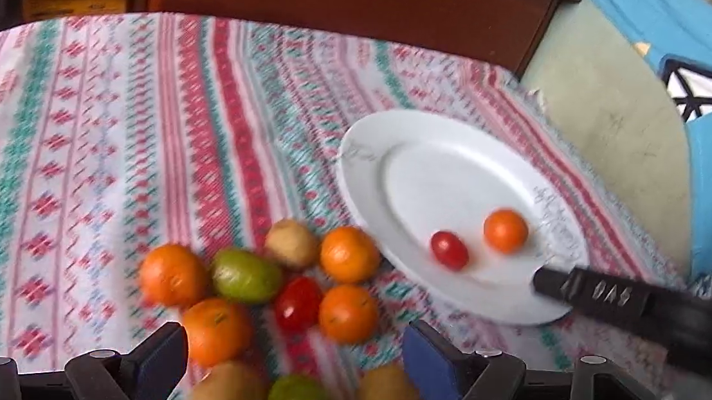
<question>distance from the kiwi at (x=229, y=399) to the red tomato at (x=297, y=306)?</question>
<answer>That's roughly 0.066 metres.</answer>
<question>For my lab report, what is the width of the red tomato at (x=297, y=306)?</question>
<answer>0.022 metres, roughly.</answer>
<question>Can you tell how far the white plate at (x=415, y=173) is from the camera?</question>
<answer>Around 0.345 metres.</answer>
